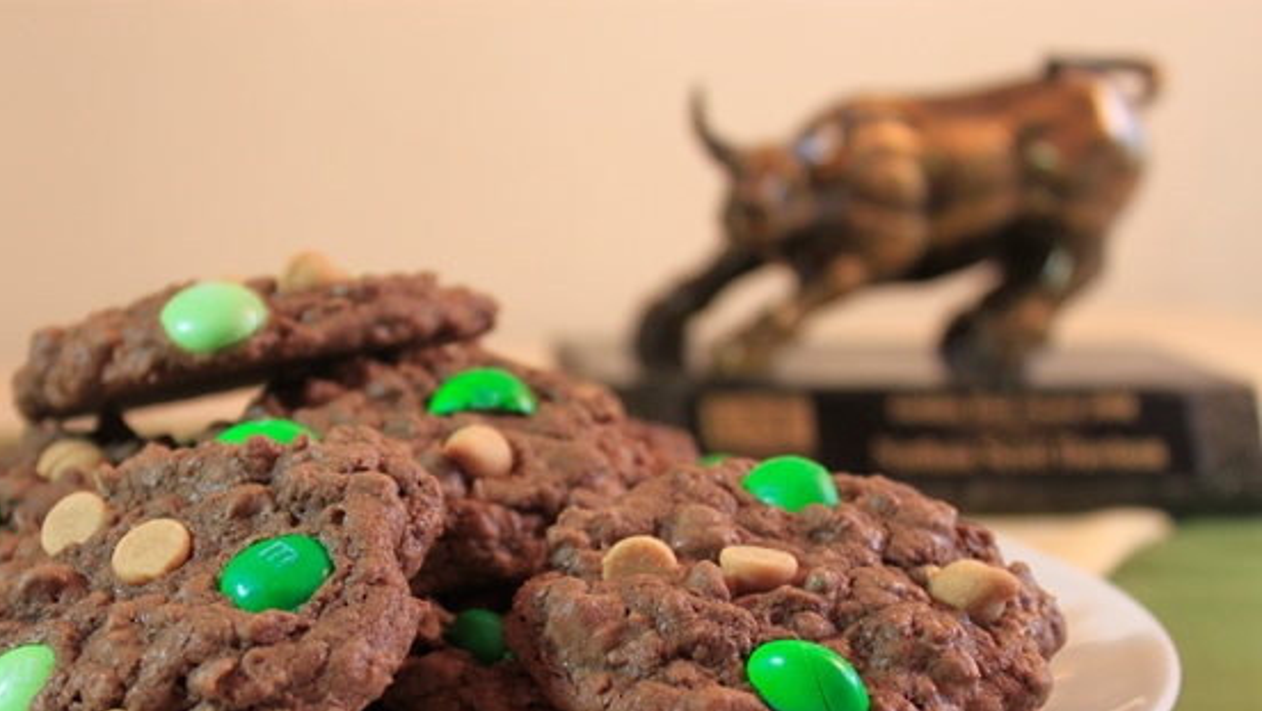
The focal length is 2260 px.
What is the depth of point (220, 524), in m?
0.256
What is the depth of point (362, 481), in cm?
25.3
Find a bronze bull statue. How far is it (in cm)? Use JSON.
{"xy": [927, 211], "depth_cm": 46.7}
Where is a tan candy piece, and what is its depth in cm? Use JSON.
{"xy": [975, 588], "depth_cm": 25.8}
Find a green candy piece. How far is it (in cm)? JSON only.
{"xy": [810, 684], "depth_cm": 24.3}
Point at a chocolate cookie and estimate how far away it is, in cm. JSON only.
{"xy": [789, 634], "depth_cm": 25.1}
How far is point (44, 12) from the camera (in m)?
0.630
